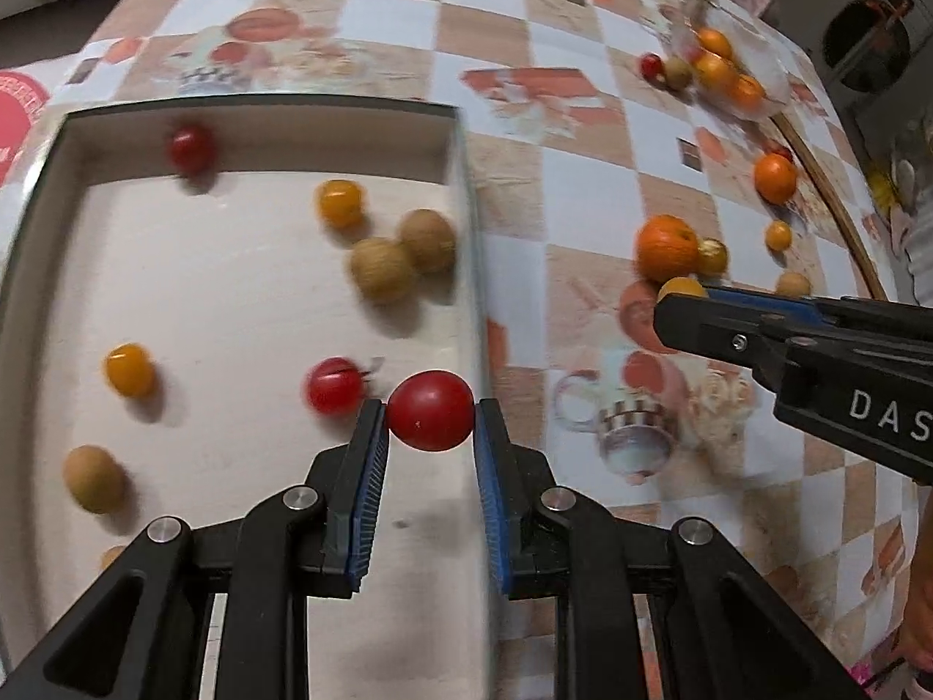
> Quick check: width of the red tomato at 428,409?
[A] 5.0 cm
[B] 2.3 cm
[B] 2.3 cm
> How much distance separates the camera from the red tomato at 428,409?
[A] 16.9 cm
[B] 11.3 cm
[B] 11.3 cm
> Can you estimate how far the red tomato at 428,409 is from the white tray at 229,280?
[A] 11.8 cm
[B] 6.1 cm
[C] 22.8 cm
[A] 11.8 cm
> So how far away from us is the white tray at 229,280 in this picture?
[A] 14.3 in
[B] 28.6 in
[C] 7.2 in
[C] 7.2 in
